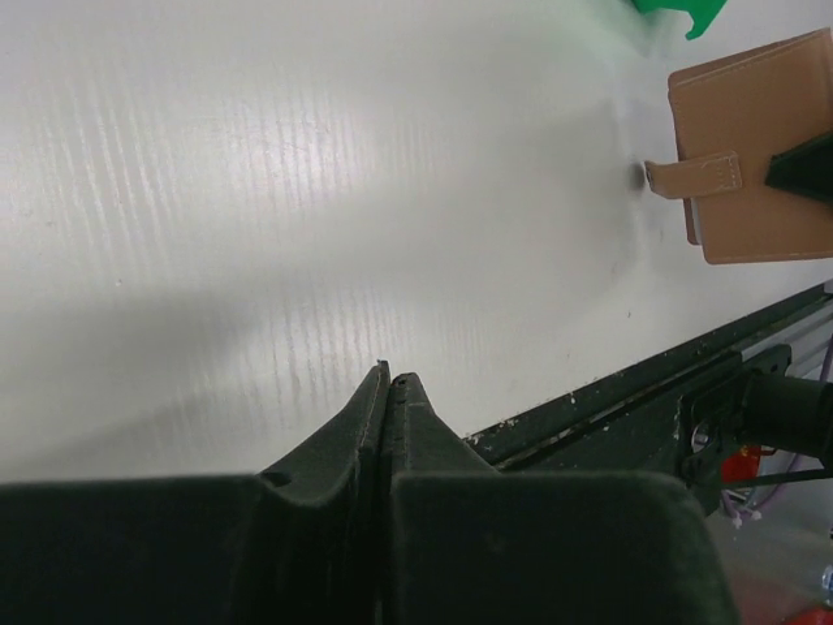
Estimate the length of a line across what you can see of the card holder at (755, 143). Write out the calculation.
True span: about 10.8 cm
Opposite edges: (738, 54), (738, 263)
Span in the image = 263 - 54 = 209 px
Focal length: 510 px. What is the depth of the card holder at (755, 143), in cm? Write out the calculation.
Depth = focal length * true span / span in the image = 510 * 10.8 / 209 = 26.4 cm
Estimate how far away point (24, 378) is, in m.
0.155
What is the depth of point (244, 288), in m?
0.192
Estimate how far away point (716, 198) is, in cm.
27.9
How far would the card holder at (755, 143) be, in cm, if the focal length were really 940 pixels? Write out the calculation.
Depth = focal length * true span / span in the image = 940 * 10.8 / 209 = 48.6 cm
